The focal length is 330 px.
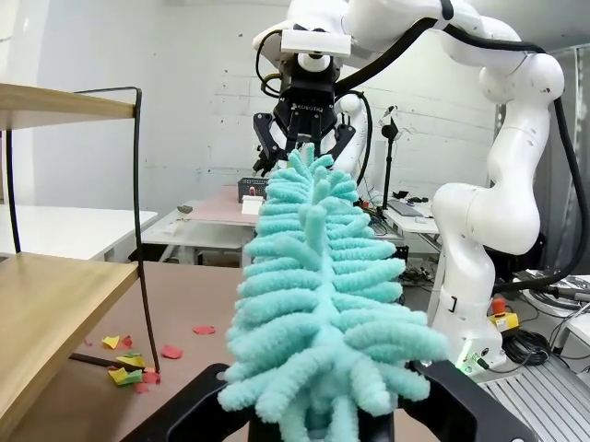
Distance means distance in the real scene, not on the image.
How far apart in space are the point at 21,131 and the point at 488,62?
6.368ft

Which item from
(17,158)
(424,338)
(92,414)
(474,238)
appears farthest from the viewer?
(17,158)

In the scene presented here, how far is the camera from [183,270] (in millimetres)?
741

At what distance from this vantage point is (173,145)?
3133mm

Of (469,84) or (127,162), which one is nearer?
(127,162)

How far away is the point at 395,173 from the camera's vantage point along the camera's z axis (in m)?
3.41

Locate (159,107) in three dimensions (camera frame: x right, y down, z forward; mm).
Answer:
(-1350, -1184, 2999)

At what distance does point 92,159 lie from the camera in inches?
76.75

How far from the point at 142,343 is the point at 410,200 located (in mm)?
2303

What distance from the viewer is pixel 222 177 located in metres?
3.29

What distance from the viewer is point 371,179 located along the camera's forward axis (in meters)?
2.73

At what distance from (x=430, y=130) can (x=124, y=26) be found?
312.7 centimetres

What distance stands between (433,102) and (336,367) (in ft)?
12.35

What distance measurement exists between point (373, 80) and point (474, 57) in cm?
291.6

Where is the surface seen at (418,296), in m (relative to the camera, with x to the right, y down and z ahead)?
(1.013, 0.575, 2.583)

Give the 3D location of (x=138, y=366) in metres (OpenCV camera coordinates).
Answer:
(-0.218, 0.195, 0.402)

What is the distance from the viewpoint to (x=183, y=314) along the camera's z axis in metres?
0.55

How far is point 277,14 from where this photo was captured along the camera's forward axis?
286.7cm

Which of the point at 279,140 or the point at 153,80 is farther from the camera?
the point at 153,80

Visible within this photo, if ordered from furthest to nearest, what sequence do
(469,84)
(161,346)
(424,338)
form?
(469,84), (161,346), (424,338)

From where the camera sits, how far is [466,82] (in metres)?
3.22

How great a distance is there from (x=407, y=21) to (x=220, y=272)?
627 millimetres

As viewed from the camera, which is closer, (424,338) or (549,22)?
(424,338)
